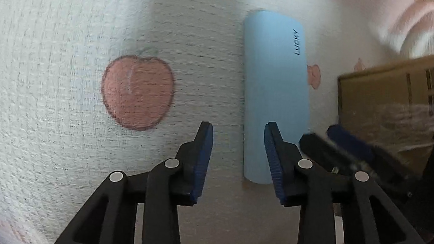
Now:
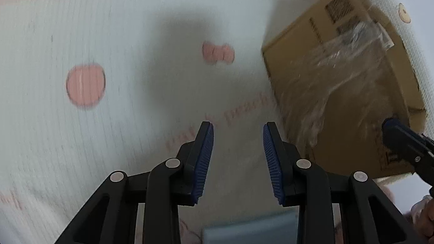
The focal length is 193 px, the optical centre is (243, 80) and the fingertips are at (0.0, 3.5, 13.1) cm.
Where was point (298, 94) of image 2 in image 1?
[368, 139]
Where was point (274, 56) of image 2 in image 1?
[353, 90]
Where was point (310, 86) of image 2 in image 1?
[383, 137]
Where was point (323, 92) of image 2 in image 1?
[394, 148]
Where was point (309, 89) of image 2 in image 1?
[381, 139]
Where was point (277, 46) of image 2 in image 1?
[361, 81]
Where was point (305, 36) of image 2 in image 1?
[396, 88]
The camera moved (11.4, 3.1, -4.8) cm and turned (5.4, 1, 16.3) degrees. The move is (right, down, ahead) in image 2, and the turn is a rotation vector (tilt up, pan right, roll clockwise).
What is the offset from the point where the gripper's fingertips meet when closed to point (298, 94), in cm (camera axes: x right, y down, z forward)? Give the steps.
In image 1: (368, 139)
Lens distortion: too large to triangulate
Depth by eye: about 27.0 cm
Right of the camera: about 8.0 cm
Down from the camera: about 2.0 cm
From the fingertips = (right, down, depth) - fingertips = (8.0, 2.0, 27.0) - (0.0, 3.5, 13.1) = (8.0, -1.5, 13.9) cm
Would the fingertips close on that exact spot? no
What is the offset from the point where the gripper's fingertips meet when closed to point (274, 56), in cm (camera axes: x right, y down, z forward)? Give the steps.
In image 1: (353, 90)
Lens distortion: too large to triangulate
Depth by eye: about 30.6 cm
Right of the camera = (x - centre x) * depth / focal length = (274 - 243) * 30.6 / 193 = 4.9 cm
Down from the camera = (y - centre y) * depth / focal length = (56 - 80) * 30.6 / 193 = -3.8 cm
From the fingertips = (right, down, depth) - fingertips = (4.9, -3.8, 30.6) - (0.0, 3.5, 13.1) = (4.9, -7.3, 17.5) cm
Would the fingertips close on that exact spot? no
